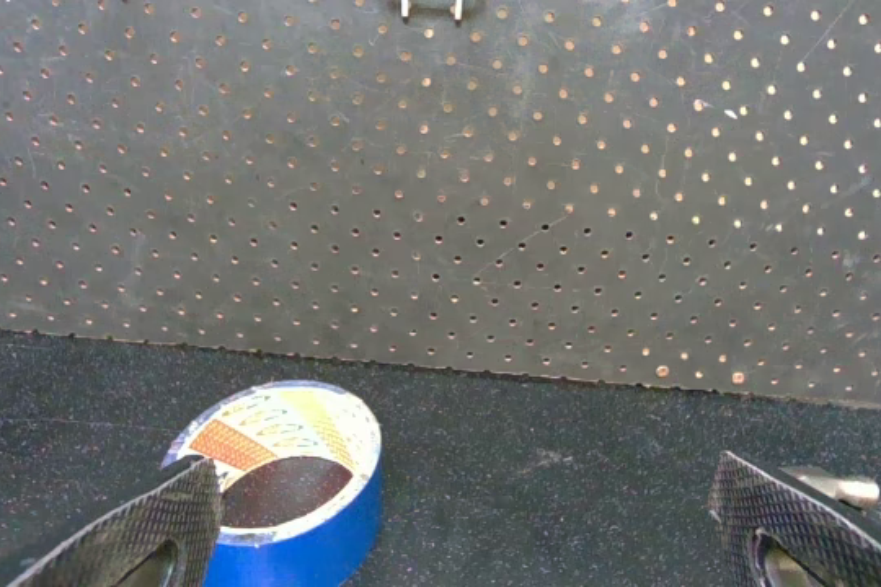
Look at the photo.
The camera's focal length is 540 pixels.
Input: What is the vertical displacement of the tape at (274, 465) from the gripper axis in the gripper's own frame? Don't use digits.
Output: fourteen centimetres down
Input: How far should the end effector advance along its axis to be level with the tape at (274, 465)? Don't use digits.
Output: thirteen centimetres
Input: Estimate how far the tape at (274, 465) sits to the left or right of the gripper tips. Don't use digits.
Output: eleven centimetres left
